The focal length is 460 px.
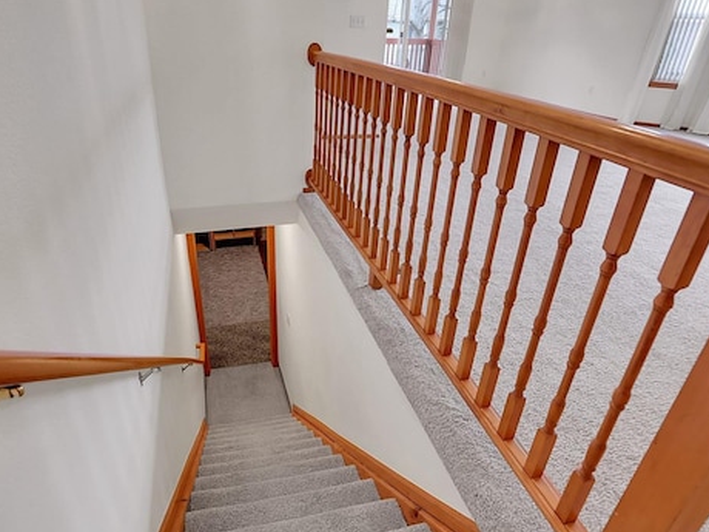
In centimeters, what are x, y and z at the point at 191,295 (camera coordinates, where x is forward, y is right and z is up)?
(459, -168, -30)

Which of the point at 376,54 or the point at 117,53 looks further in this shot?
the point at 376,54

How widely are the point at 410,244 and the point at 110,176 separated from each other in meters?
1.08

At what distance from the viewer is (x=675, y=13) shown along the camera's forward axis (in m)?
6.03

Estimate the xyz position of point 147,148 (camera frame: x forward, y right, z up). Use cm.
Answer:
(235, -110, 62)

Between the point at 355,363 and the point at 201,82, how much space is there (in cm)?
196

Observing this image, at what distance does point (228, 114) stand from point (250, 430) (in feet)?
9.10

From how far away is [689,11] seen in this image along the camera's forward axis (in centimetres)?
599

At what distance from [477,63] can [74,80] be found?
612cm

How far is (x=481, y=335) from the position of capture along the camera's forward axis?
1774 mm

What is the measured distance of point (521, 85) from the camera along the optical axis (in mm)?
6466

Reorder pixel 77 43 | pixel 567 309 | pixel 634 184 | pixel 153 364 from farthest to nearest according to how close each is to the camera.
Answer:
pixel 567 309
pixel 153 364
pixel 77 43
pixel 634 184

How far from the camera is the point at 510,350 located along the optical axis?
1.70 metres

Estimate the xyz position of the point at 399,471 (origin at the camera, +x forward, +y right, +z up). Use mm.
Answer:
(1867, 175, -825)

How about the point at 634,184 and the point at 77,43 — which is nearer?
the point at 634,184

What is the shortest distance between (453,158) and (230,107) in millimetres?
2078

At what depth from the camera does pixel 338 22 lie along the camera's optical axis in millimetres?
3028

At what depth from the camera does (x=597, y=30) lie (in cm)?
615

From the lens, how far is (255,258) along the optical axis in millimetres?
7222

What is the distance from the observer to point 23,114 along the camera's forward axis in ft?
2.67

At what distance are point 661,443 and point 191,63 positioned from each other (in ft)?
9.48

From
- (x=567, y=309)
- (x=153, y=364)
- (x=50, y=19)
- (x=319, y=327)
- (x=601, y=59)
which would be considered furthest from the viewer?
(x=601, y=59)

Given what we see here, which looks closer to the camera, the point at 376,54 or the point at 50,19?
the point at 50,19
